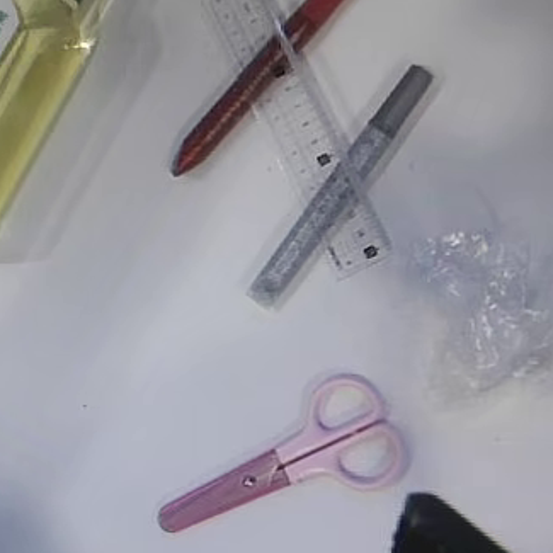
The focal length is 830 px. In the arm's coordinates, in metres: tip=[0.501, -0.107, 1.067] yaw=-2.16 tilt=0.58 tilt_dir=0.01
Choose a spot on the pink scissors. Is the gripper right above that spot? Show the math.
Pink scissors: at (317, 453)
Going straight down, the gripper lands at: (370, 421)
Gap right in the image ≈ -0.024 m
Gap up in the image ≈ -0.015 m
Image right, in the arm's axes = (cos(yaw), sin(yaw)) = (cos(-2.16), sin(-2.16)) = (-0.556, -0.831)
Image up, in the arm's axes = (-sin(yaw), cos(yaw)) = (0.831, -0.556)
Move = gap right * image right + gap up * image up = -0.024 * (-0.556, -0.831) + (-0.015) * (0.831, -0.556) = (0.001, 0.028) m
New position = tip + move = (0.501, -0.107) + (0.001, 0.028) = (0.502, -0.079) m
Distance to move = sqrt(0.001^2 + 0.028^2) = 0.028 m
Lined up (within 0.02 m)? 0.028 >= 0.02, so no
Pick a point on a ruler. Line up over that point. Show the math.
Ruler: at (245, 11)
Going straight down, the gripper lands at: (370, 421)
Gap right in the image ≈ -0.058 m
Gap up in the image ≈ 0.204 m
Image right, in the arm's axes = (cos(yaw), sin(yaw)) = (cos(-2.16), sin(-2.16)) = (-0.556, -0.831)
Image up, in the arm's axes = (-sin(yaw), cos(yaw)) = (0.831, -0.556)
Move = gap right * image right + gap up * image up = -0.058 * (-0.556, -0.831) + 0.204 * (0.831, -0.556) = (0.202, -0.065) m
New position = tip + move = (0.501, -0.107) + (0.202, -0.065) = (0.703, -0.172) m
Distance to move = sqrt(0.202^2 + (-0.065)^2) = 0.212 m
Lined up before moving (within 0.02 m)? 0.212 >= 0.02, so no
